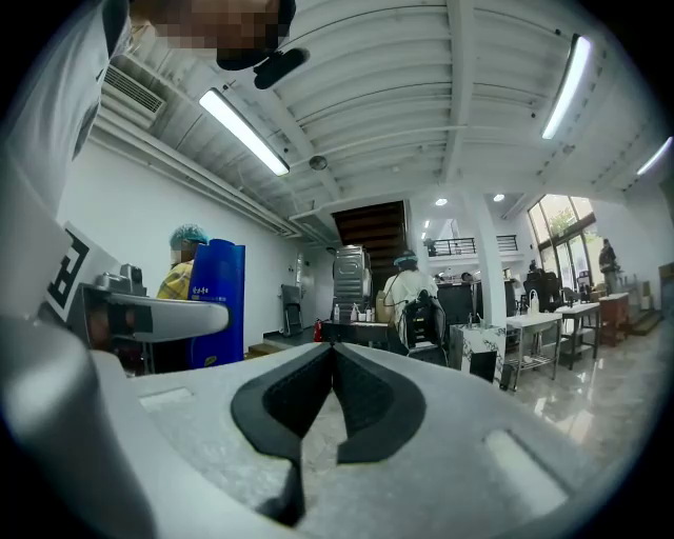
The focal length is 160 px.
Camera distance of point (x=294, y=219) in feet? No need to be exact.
10 ft
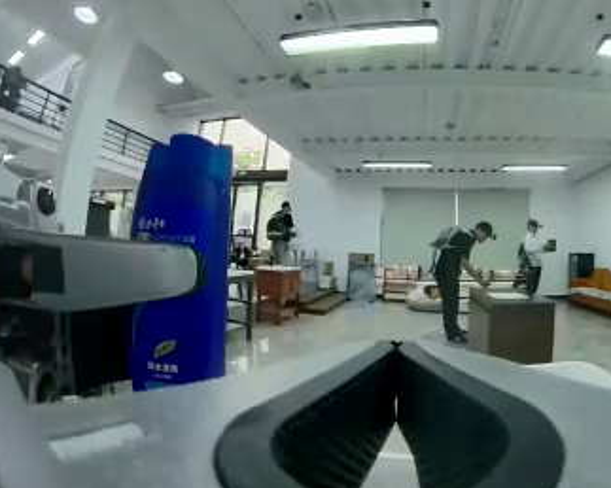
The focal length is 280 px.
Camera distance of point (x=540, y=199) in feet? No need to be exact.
13 ft
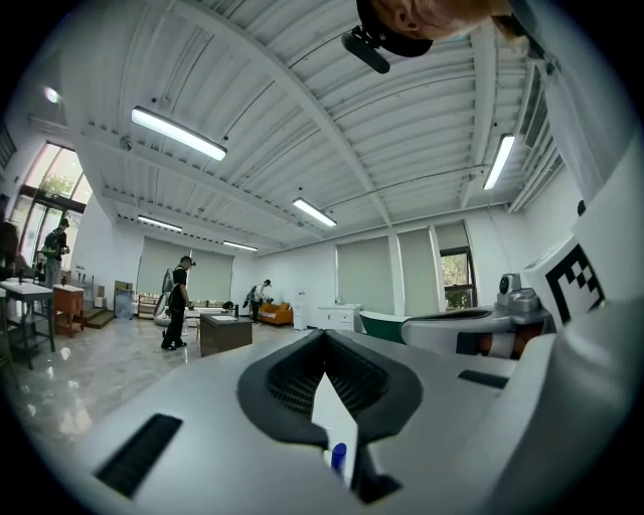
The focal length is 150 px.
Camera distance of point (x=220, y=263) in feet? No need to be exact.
16 ft
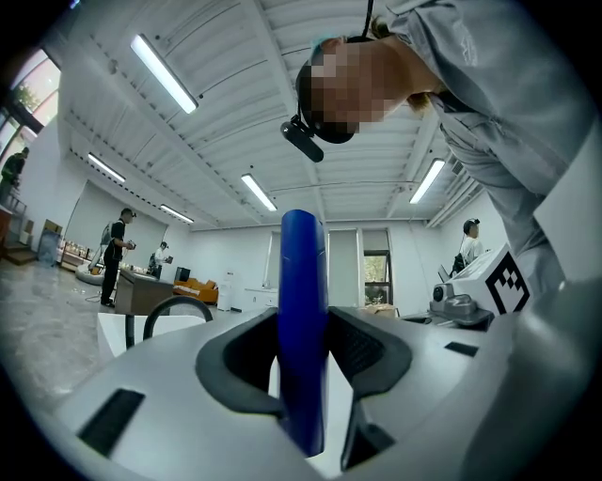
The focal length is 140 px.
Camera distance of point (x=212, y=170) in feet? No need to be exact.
8 ft
